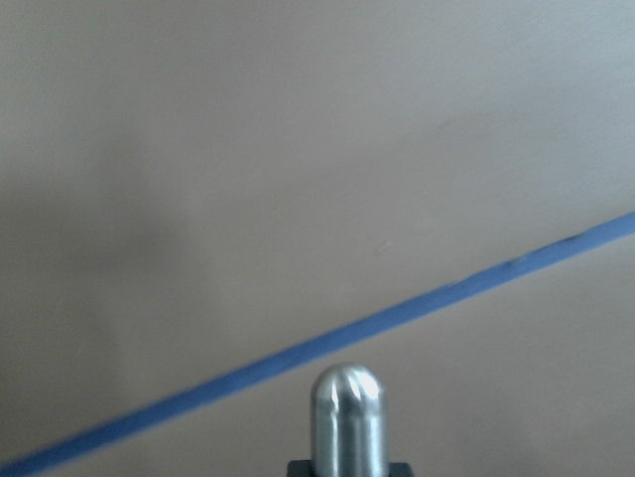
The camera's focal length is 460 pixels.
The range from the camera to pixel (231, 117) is 281 mm.
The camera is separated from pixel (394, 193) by 279 mm.
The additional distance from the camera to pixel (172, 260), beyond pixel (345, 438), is 129 mm.
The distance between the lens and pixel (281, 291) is 269 mm.
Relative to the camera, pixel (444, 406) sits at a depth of 255 mm.
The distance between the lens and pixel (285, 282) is 270 mm.
